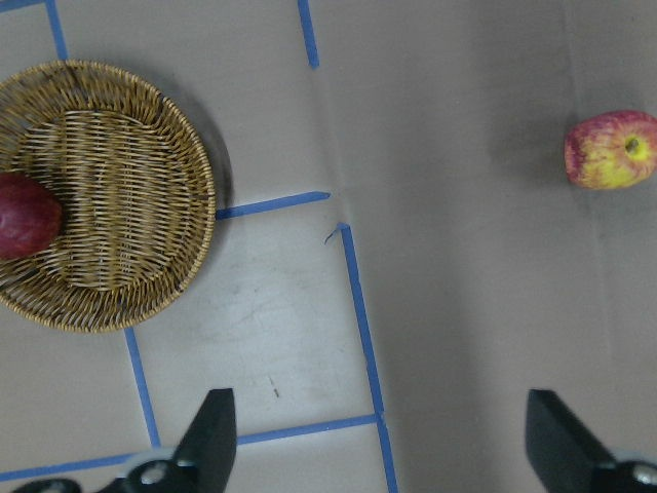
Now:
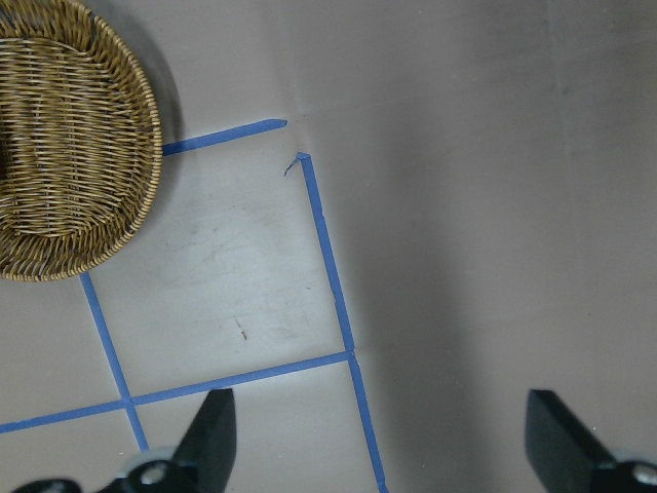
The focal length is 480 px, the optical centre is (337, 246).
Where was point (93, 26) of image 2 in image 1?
[161, 105]
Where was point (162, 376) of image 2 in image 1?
hidden
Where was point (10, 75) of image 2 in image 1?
[79, 142]
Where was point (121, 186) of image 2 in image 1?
[171, 246]
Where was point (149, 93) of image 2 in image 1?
[207, 166]
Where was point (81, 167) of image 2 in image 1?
[135, 228]
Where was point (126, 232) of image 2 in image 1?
[175, 290]
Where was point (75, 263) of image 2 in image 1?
[123, 317]
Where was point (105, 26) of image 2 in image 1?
[172, 106]
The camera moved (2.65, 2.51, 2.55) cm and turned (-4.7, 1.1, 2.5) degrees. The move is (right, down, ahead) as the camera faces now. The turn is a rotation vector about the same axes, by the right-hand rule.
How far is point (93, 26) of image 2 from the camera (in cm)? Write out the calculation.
Match in image 1: (161, 105)
Lens distortion: small
Corrected for the turn = (161, 105) rotated by (4.7, -1.1, -2.5) degrees = (138, 68)
Disparity in x = 138 - 93 = 45 px
Pixels from centre = 138 - 337 = -199 px
Depth = (focal length · move right - pixels from centre · move ahead) / disparity = (480 · 2.65 - (-199) · 2.55) / 45 = (1272 - (-507.45)) / 45 = 1779.45 / 45 = 39.5 cm
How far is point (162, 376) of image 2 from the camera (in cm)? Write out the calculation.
Match in image 1: hidden, so can't triangulate
Depth by eye ≈ 48.6 cm
